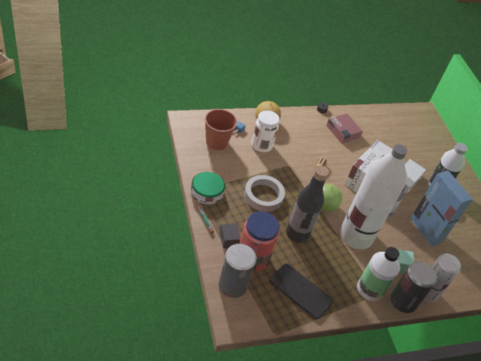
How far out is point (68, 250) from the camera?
91.13 inches

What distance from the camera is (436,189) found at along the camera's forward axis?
4.856 ft

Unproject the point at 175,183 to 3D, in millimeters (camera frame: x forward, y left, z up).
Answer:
(2620, 279, -11)

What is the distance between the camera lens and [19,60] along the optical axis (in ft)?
7.85

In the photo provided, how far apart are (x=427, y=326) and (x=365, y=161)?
0.76 m

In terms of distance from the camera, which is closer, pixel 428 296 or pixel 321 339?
pixel 428 296

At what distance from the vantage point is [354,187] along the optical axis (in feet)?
5.32

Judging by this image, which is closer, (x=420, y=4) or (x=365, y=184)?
(x=365, y=184)

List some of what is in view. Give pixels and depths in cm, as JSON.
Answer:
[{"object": "jar", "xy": [265, 131], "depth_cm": 160.3}, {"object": "box", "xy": [344, 128], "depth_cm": 174.5}]

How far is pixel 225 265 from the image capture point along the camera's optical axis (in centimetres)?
128.8

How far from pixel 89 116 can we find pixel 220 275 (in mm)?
1671

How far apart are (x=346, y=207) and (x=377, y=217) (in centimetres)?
18.5

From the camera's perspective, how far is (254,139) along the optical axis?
64.89 inches

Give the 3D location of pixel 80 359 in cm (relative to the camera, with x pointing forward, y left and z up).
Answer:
(204.7, 53.8, -59.9)

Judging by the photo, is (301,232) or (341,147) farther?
(341,147)

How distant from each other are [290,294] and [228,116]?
523 mm

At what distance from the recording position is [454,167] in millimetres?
1593

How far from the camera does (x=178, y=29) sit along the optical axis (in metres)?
3.35
